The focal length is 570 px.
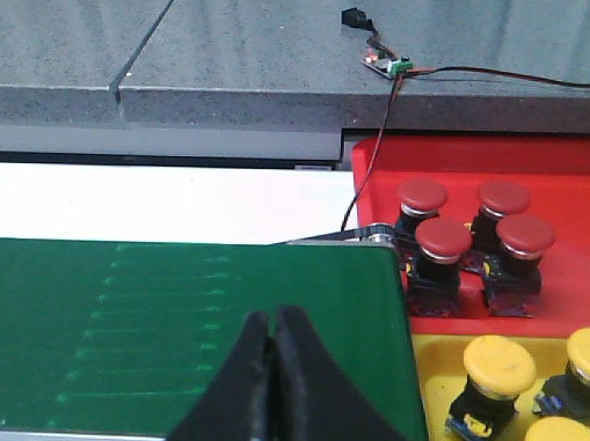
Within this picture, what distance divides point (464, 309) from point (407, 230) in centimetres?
7.3

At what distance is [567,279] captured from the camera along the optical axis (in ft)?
1.565

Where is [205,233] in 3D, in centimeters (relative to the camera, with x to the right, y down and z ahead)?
(-8.2, 1.2, 52.0)

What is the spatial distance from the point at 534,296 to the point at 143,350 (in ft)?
0.920

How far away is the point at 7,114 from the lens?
555 millimetres

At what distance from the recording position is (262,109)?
21.41 inches

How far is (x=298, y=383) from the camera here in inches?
3.34

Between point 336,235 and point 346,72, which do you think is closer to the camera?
point 336,235

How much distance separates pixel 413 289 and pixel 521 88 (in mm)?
240

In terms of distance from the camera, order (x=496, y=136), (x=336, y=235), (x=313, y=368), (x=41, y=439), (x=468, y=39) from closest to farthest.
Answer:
(x=313, y=368) < (x=41, y=439) < (x=336, y=235) < (x=496, y=136) < (x=468, y=39)

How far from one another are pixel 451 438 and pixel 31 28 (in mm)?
608

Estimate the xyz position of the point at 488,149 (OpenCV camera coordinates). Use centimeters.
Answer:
(19.2, -7.0, 57.6)

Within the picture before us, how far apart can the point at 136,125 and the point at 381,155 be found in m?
0.251

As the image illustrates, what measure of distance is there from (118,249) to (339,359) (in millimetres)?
173

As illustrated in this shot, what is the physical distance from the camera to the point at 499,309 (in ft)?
1.443

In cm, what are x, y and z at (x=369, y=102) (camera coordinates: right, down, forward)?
(7.0, -11.1, 53.6)

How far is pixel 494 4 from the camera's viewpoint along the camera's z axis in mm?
730

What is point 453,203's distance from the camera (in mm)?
552

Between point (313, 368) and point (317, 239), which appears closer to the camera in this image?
point (313, 368)

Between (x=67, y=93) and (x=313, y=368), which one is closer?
(x=313, y=368)

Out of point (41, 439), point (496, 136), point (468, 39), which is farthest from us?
point (468, 39)

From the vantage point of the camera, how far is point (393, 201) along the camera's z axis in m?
0.554

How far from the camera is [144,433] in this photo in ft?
0.969
